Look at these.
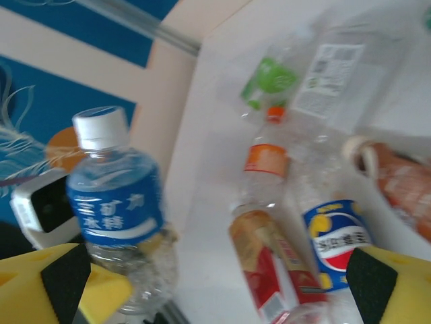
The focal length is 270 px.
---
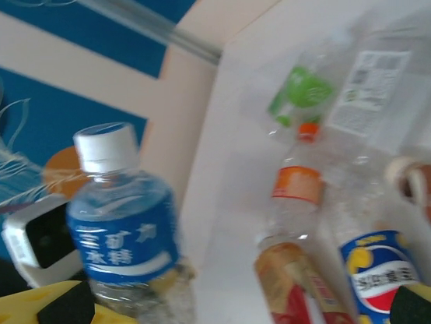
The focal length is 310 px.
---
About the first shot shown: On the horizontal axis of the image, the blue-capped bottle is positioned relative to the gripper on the left.
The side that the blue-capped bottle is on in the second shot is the left.
